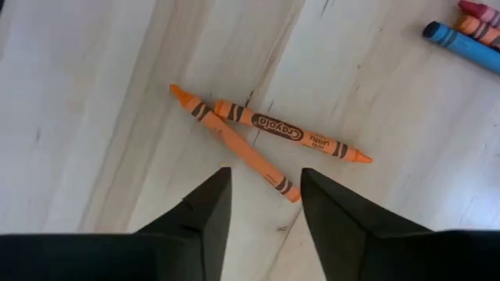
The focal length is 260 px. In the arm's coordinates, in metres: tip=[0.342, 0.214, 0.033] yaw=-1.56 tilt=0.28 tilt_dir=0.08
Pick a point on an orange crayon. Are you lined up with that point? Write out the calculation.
Orange crayon: at (228, 110)
Where the gripper would land: (268, 168)
Offset right in the picture ~ -0.021 m
Offset up in the picture ~ 0.031 m
Picture right, in the arm's axes = (cos(yaw), sin(yaw)) = (cos(-1.56), sin(-1.56)) = (0.011, -1.000)
Picture up, in the arm's axes = (-sin(yaw), cos(yaw)) = (1.000, 0.011)
Move = offset right * picture right + offset up * picture up = -0.021 * (0.011, -1.000) + 0.031 * (1.000, 0.011) = (0.031, 0.021) m
Target = tip + move = (0.342, 0.214) + (0.031, 0.021) = (0.373, 0.235) m
Length of the move = sqrt(0.031**2 + 0.021**2) = 0.037 m
Lined up (within 0.02 m)? 0.037 >= 0.02, so no
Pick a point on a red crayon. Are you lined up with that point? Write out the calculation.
Red crayon: at (485, 12)
Where the gripper would land: (268, 168)
Offset right in the picture ~ 0.113 m
Offset up in the picture ~ 0.082 m
Picture right, in the arm's axes = (cos(yaw), sin(yaw)) = (cos(-1.56), sin(-1.56)) = (0.011, -1.000)
Picture up, in the arm's axes = (-sin(yaw), cos(yaw)) = (1.000, 0.011)
Move = offset right * picture right + offset up * picture up = 0.113 * (0.011, -1.000) + 0.082 * (1.000, 0.011) = (0.083, -0.112) m
Target = tip + move = (0.342, 0.214) + (0.083, -0.112) = (0.425, 0.102) m
Length of the move = sqrt(0.083**2 + (-0.112)**2) = 0.139 m
Lined up (within 0.02 m)? 0.139 >= 0.02, so no
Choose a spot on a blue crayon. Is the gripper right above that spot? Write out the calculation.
Blue crayon: at (462, 45)
Where the gripper would land: (268, 168)
Offset right in the picture ~ 0.103 m
Offset up in the picture ~ 0.065 m
Picture right, in the arm's axes = (cos(yaw), sin(yaw)) = (cos(-1.56), sin(-1.56)) = (0.011, -1.000)
Picture up, in the arm's axes = (-sin(yaw), cos(yaw)) = (1.000, 0.011)
Move = offset right * picture right + offset up * picture up = 0.103 * (0.011, -1.000) + 0.065 * (1.000, 0.011) = (0.066, -0.102) m
Target = tip + move = (0.342, 0.214) + (0.066, -0.102) = (0.408, 0.112) m
Length of the move = sqrt(0.066**2 + (-0.102)**2) = 0.121 m
Lined up (within 0.02 m)? 0.121 >= 0.02, so no
